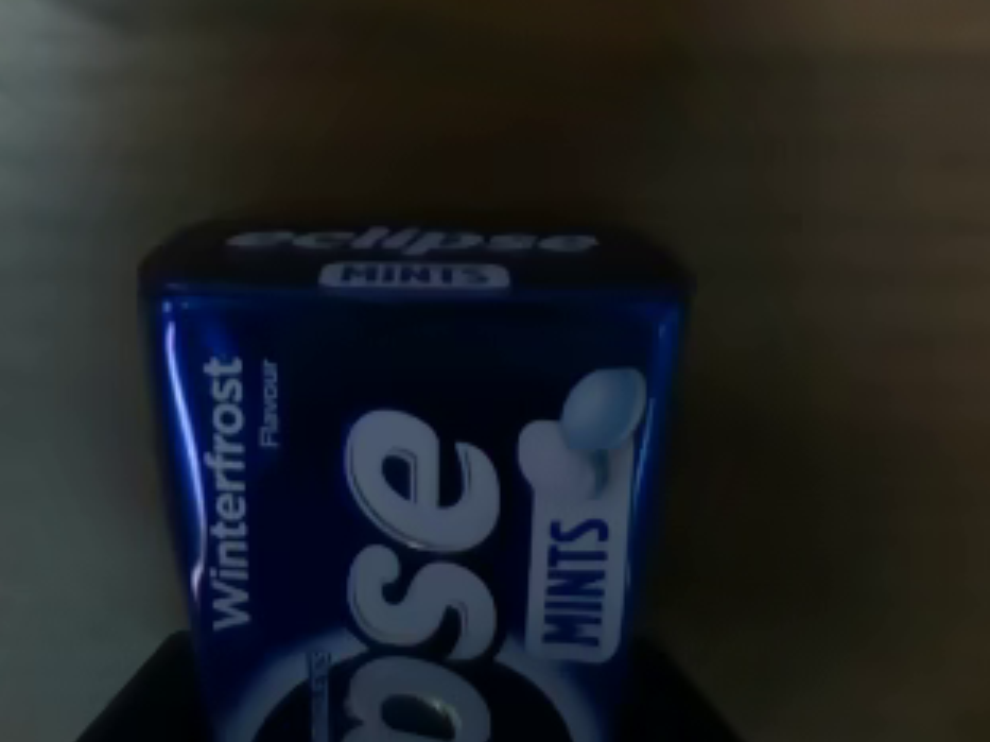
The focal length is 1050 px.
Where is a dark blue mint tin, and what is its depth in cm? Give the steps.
Position in the image: (412, 371)
Edges: (179, 552), (644, 552)
Size in pixels = 644 - 179 = 465 px
True size ≈ 3.2 cm
Depth = focal length × true size / size in pixels = 1050 × 3.2 / 465 = 7.2 cm
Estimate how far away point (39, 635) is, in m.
0.104
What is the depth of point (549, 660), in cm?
7.2
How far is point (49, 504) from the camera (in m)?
0.100
